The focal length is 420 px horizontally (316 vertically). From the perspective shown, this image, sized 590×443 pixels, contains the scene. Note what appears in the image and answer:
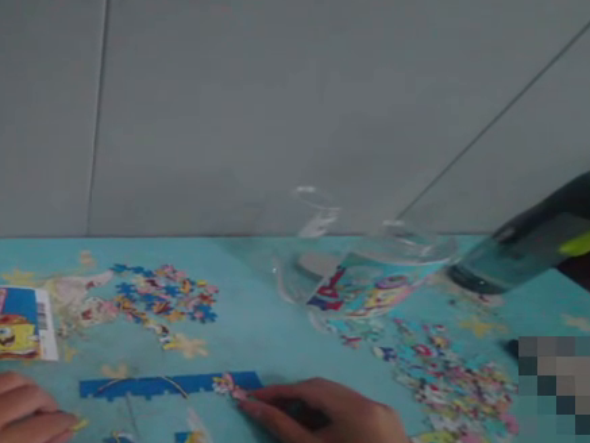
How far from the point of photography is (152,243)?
0.474 meters

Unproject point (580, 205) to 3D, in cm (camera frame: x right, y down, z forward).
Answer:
(23.8, -0.9, 51.5)

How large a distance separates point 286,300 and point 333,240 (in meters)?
0.110

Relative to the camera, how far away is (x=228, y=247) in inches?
20.28

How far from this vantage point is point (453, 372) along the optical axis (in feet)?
1.460

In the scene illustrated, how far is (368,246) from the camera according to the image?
1.364ft

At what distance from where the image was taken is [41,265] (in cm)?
37.5

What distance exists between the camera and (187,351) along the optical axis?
0.345 m

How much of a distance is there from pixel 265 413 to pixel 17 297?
0.245 meters

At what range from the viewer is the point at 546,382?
51.2 cm

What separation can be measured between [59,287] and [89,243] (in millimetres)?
95

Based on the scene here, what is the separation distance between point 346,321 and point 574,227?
22.7cm

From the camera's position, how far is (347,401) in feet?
0.962

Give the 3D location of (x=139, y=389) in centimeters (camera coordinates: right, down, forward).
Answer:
(-11.0, 17.2, 29.0)

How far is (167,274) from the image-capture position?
1.414 feet

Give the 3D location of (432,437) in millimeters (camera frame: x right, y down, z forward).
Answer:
(111, 230, 366)

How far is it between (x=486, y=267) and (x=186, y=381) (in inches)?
17.68
